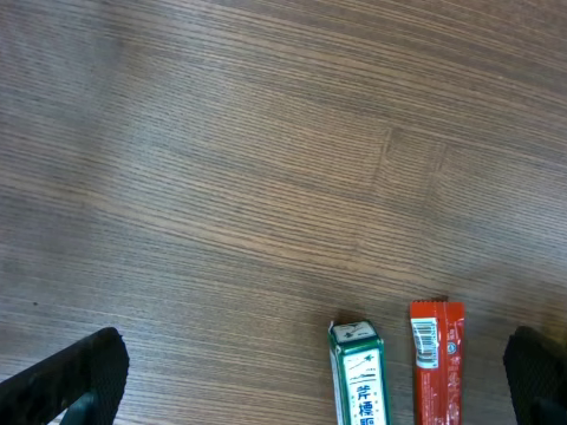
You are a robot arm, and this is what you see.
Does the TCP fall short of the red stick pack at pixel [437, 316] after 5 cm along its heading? yes
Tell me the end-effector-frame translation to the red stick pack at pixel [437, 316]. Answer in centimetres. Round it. right: 8 cm / down: 10 cm / forward: 12 cm
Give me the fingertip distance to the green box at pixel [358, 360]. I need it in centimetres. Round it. approximately 14 cm
